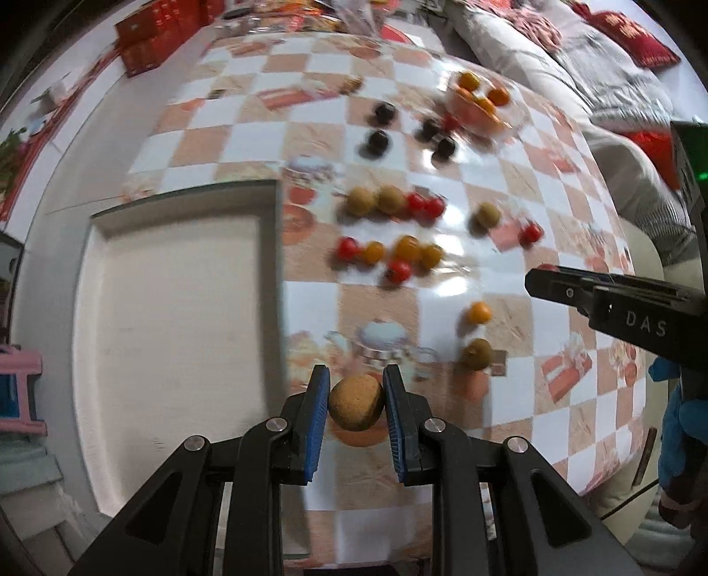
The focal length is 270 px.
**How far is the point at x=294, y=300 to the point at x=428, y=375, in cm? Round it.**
About 13 centimeters

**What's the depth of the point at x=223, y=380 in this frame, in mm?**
About 185 millimeters

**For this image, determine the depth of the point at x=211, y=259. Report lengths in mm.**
About 207 millimeters

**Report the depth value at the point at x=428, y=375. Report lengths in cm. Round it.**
About 22 centimeters

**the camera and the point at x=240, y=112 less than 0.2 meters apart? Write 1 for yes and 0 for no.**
0

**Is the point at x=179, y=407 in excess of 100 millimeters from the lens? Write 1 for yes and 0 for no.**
1

